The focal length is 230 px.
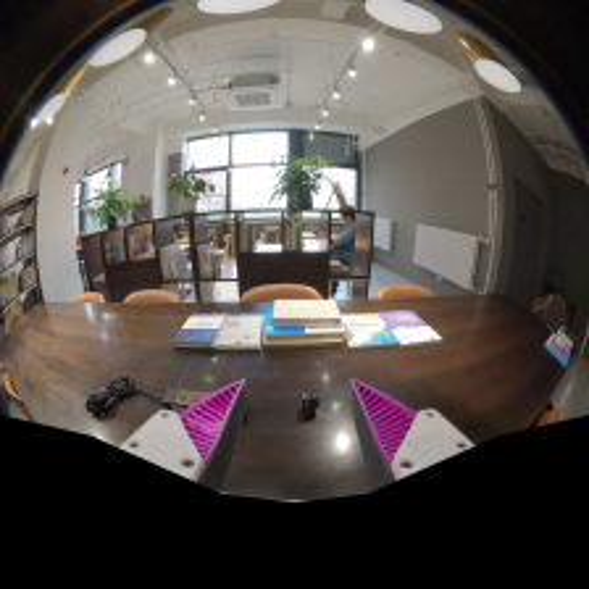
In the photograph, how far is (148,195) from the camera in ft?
16.107

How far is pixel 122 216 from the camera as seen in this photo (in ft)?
5.869

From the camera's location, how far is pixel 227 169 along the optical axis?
18.342ft

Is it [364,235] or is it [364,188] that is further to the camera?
[364,188]

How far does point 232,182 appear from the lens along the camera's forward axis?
226.32 inches

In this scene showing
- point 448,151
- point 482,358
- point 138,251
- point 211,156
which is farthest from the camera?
point 211,156

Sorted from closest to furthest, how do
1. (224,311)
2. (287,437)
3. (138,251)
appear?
1. (287,437)
2. (224,311)
3. (138,251)

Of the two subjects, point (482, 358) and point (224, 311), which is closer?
point (482, 358)

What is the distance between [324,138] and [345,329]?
6.637 m

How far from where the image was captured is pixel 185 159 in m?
5.307

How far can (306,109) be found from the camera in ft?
15.098

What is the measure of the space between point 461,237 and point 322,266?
222.3 cm

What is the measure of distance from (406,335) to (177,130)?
7.052 m

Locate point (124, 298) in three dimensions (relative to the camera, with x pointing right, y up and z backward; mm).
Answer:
(-1788, -49, -1927)

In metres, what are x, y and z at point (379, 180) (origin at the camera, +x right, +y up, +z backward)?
(2.168, 2.902, -5.081)

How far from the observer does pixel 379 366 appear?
0.647m

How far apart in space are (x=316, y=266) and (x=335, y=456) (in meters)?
1.651

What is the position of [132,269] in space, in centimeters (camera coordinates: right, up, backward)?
(-160.4, 24.0, -185.1)

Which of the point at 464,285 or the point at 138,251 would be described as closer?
the point at 138,251

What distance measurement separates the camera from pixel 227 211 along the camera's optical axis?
181.6cm

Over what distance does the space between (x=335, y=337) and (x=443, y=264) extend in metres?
3.173

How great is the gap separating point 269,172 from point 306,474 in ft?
21.596

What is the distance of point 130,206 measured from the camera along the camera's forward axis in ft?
6.199
